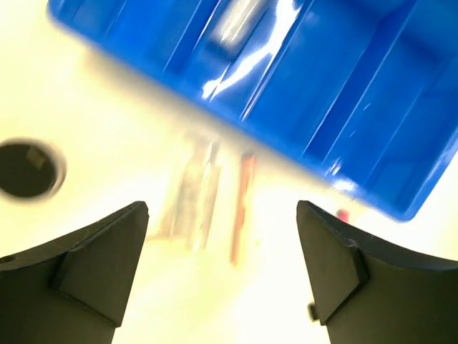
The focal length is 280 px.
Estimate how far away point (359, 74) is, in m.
0.280
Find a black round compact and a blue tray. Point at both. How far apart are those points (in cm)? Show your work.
Black round compact: at (32, 171), depth ≈ 29.6 cm
Blue tray: at (344, 84), depth ≈ 30.1 cm
Gap across the image ≈ 34.8 cm
Depth gap = 30.1 − 29.6 = 0.5 cm
Total distance = √(gap across the image² + depth gap²) = √(34.8² + 0.5²) = 34.8 cm
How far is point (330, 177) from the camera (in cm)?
23.7
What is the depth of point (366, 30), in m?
0.294
